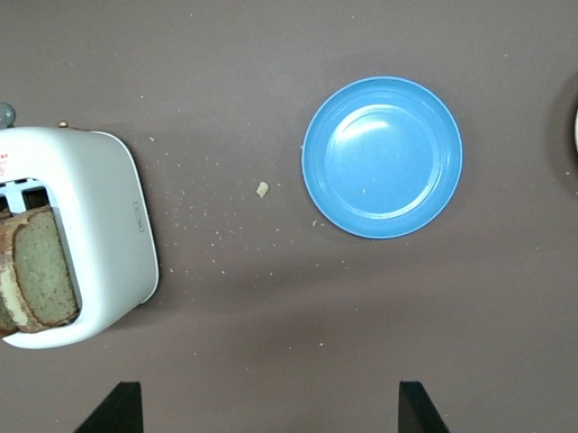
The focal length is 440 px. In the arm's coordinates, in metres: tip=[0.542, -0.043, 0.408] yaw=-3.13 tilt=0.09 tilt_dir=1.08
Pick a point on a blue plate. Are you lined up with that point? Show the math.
Blue plate: pixel (381, 162)
Spot straight below the gripper: (305, 221)
Error right in the picture ≈ 0.099 m
Error up in the picture ≈ 0.076 m
Picture right, in the arm's axes = (cos(yaw), sin(yaw)) = (cos(-3.13), sin(-3.13)) = (-1.000, -0.012)
Picture up, in the arm's axes = (-sin(yaw), cos(yaw)) = (0.012, -1.000)
Move = error right × picture right + error up × picture up = 0.099 × (-1.000, -0.012) + 0.076 × (0.012, -1.000) = (-0.098, -0.077) m
Target = tip + move = (0.542, -0.043) + (-0.098, -0.077) = (0.444, -0.120) m
Length of the move = √((-0.098)² + (-0.077)²) = 0.125 m
Lined up (within 0.02 m)? 0.125 ≥ 0.02, so no
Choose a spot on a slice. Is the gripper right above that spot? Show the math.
Slice: pixel (32, 277)
Spot straight below the gripper: (305, 221)
Error right in the picture ≈ -0.232 m
Error up in the picture ≈ -0.013 m
Picture right, in the arm's axes = (cos(yaw), sin(yaw)) = (cos(-3.13), sin(-3.13)) = (-1.000, -0.012)
Picture up, in the arm's axes = (-sin(yaw), cos(yaw)) = (0.012, -1.000)
Move = error right × picture right + error up × picture up = -0.232 × (-1.000, -0.012) + (-0.013) × (0.012, -1.000) = (0.232, 0.016) m
Target = tip + move = (0.542, -0.043) + (0.232, 0.016) = (0.774, -0.027) m
Length of the move = √(0.232² + 0.016²) = 0.233 m
Lined up (within 0.02 m)? 0.233 ≥ 0.02, so no
